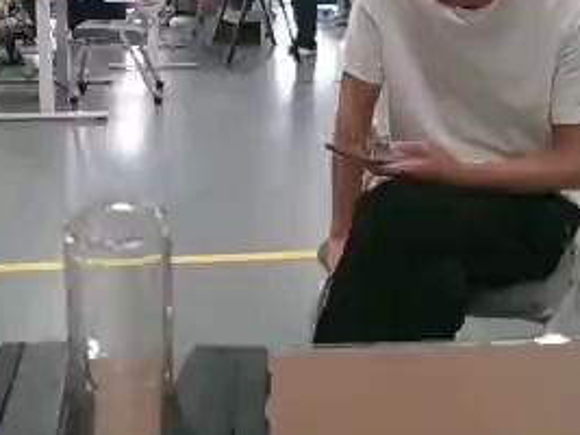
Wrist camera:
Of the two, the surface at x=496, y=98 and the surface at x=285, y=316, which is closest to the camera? the surface at x=496, y=98
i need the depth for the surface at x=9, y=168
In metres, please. about 3.59 metres
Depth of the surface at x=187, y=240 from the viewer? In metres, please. about 2.94 metres
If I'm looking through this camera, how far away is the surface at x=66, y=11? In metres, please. about 4.83 metres
